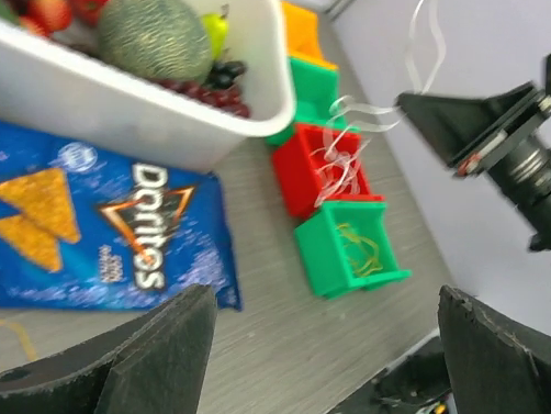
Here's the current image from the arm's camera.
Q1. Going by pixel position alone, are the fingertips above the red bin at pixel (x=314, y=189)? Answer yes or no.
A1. No.

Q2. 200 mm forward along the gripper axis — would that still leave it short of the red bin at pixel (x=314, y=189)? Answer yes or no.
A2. Yes.

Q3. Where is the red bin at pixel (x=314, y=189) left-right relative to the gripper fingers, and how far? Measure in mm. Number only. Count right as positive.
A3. -22

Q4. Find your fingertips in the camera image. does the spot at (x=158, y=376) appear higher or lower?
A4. Lower.

